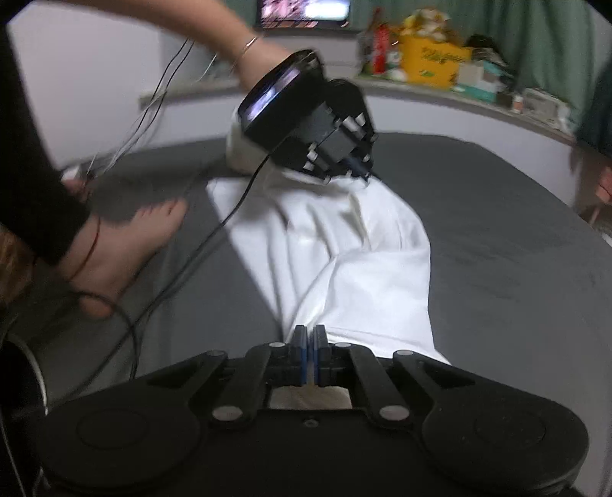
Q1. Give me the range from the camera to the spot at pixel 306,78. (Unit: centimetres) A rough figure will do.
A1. Depth: 18 cm.

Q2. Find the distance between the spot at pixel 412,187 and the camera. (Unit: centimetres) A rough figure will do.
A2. Looks like 45 cm.

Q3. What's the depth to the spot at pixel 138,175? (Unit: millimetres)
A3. Estimated at 473 mm.

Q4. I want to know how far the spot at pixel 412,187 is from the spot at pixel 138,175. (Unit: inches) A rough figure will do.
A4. That's roughly 20 in.

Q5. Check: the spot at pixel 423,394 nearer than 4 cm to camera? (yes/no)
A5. No.

